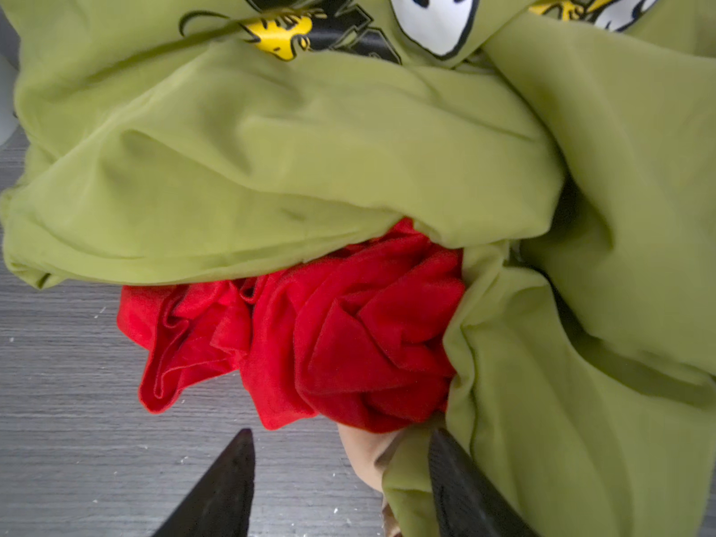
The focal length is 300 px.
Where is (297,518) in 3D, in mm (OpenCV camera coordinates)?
(-34, 133, 168)

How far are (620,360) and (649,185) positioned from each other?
0.053 metres

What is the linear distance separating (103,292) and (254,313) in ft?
0.433

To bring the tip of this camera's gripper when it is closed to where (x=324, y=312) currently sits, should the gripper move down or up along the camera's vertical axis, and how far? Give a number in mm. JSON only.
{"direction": "up", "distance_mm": 35}

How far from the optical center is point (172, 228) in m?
0.118

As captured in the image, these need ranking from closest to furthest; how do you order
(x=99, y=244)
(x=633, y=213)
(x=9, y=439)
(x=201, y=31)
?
(x=633, y=213) → (x=99, y=244) → (x=201, y=31) → (x=9, y=439)

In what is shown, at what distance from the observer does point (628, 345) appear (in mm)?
99

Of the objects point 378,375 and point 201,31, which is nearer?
point 378,375

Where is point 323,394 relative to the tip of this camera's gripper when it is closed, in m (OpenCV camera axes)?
(-0.009, -0.006, 0.021)

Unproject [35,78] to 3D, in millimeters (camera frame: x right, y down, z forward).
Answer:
(-171, -95, 153)

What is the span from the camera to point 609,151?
0.097 meters

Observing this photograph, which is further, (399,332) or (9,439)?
(9,439)

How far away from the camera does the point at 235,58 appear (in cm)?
13.9

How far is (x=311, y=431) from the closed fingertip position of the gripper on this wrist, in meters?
0.096

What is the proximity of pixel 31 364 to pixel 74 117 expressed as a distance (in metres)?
0.148

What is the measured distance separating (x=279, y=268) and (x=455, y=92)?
0.105m

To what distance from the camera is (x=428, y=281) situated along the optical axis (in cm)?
11.2

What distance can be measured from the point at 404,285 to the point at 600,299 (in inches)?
2.43

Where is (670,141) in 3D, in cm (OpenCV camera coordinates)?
(12.2, -4.6, 12.3)

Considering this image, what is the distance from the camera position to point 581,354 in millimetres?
102

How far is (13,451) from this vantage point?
172 mm

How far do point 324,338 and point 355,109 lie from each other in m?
0.085

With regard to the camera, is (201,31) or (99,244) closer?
(99,244)

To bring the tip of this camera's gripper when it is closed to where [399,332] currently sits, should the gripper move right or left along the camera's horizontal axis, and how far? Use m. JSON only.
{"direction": "right", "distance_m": 0.020}

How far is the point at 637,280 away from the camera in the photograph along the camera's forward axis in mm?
95

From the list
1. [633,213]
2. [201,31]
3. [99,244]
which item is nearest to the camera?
[633,213]

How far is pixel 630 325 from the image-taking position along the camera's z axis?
96 mm
